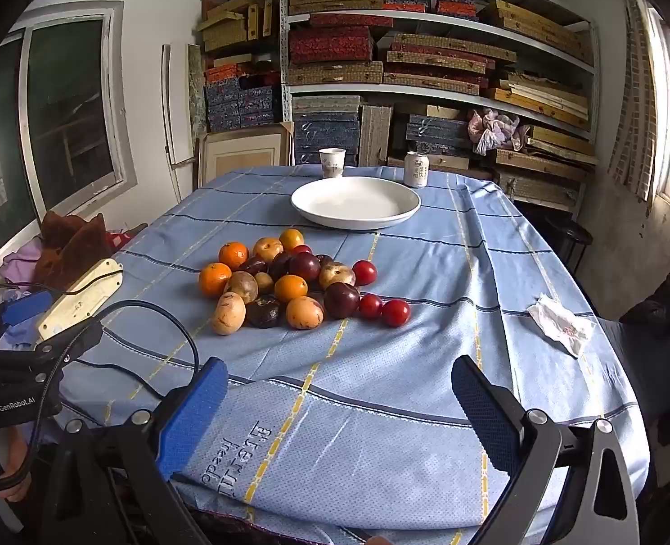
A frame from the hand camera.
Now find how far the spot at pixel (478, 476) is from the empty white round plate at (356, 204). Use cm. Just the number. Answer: 53.0
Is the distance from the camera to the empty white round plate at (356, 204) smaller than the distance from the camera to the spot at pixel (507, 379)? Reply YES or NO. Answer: NO
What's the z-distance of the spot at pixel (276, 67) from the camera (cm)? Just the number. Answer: 166.5
